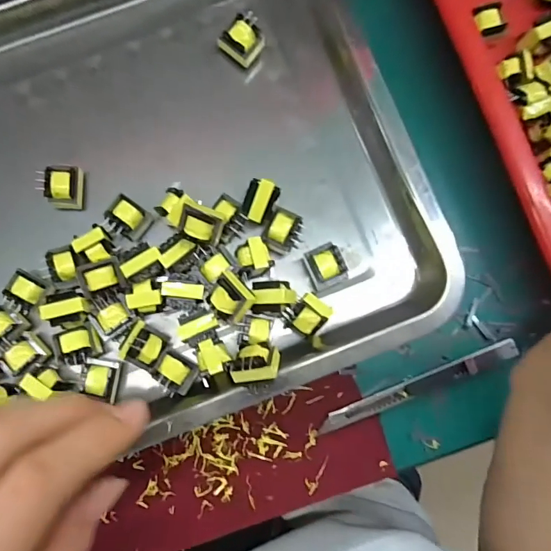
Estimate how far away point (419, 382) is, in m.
0.254
